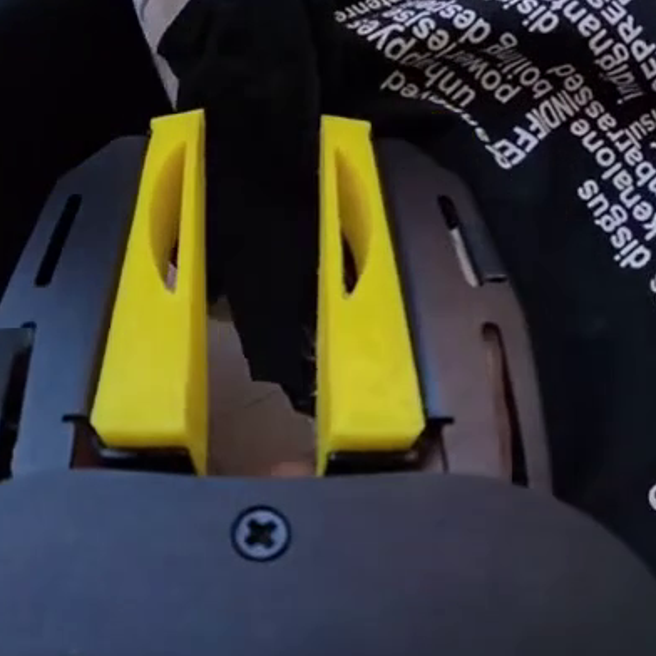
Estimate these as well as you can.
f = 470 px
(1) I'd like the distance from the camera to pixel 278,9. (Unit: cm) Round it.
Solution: 13
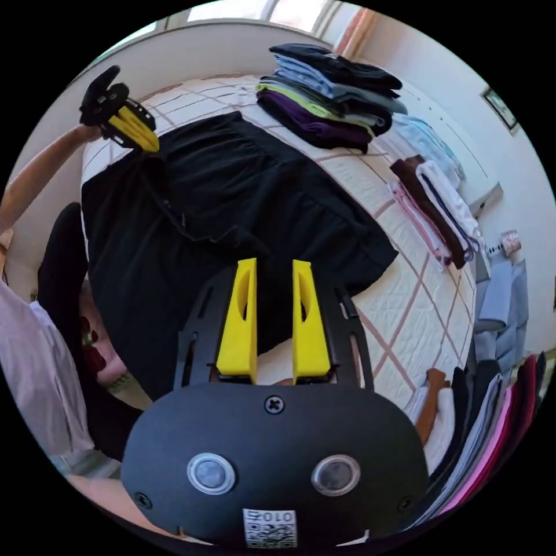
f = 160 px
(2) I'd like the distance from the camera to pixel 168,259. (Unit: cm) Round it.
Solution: 17
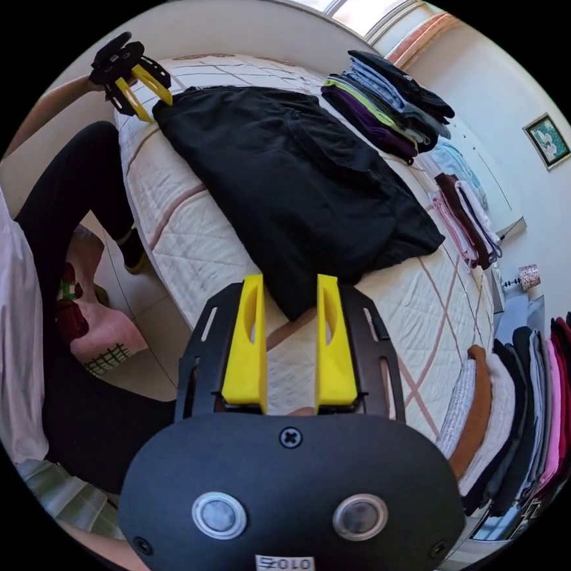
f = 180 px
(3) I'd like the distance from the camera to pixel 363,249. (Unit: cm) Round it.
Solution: 18
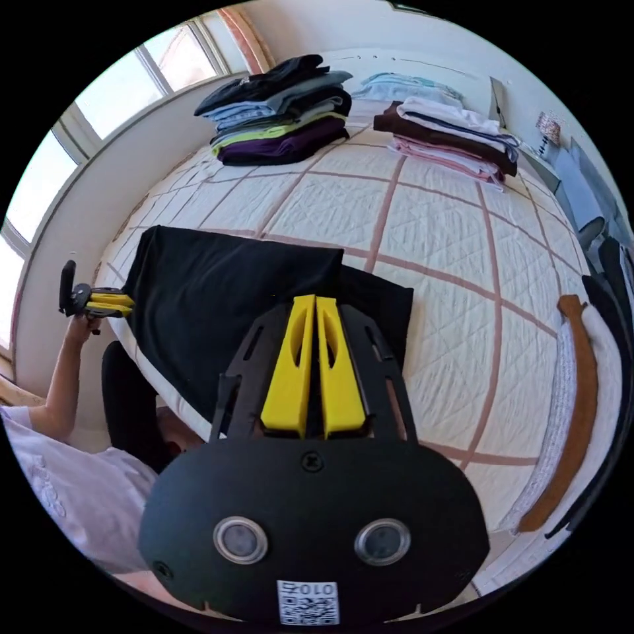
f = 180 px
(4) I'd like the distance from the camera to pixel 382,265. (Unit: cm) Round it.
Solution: 20
